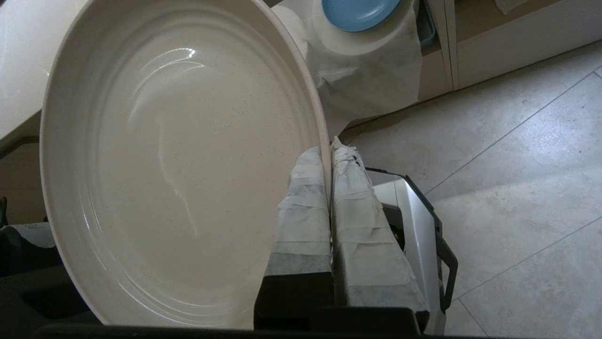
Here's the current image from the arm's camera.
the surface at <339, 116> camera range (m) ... 0.887
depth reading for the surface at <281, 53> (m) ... 0.154
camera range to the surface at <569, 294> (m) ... 0.879
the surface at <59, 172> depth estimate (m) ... 0.198
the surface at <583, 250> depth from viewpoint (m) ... 0.869
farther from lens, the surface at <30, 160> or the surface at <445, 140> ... surface at <445, 140>
